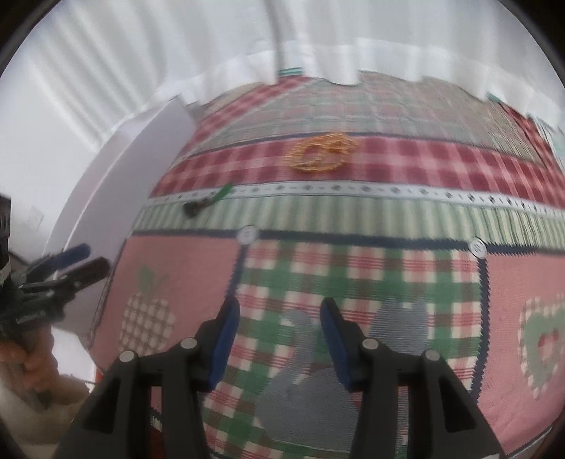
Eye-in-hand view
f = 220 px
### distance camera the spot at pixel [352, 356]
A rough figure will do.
7 centimetres.

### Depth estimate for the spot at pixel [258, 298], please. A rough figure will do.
20 centimetres.

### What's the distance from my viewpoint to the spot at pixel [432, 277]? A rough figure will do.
15 centimetres.

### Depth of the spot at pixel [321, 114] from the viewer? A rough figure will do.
30 centimetres.

